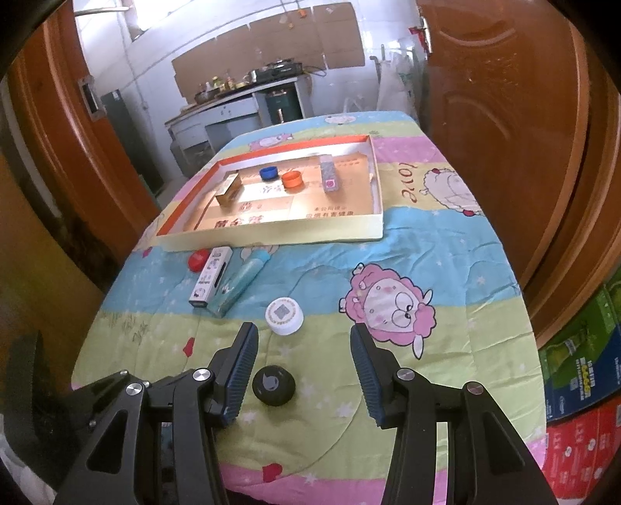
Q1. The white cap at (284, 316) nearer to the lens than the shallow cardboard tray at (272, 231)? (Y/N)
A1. Y

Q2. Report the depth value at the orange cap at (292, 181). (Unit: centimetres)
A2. It's 32.4 centimetres away.

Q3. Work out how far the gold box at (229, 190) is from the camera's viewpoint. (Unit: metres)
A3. Looks like 0.348 metres.

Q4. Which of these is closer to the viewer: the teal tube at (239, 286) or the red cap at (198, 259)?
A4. That's the teal tube.

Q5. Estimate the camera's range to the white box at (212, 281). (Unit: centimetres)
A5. It's roughly 23.7 centimetres from the lens.

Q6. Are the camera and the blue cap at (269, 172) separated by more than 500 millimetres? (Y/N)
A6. N

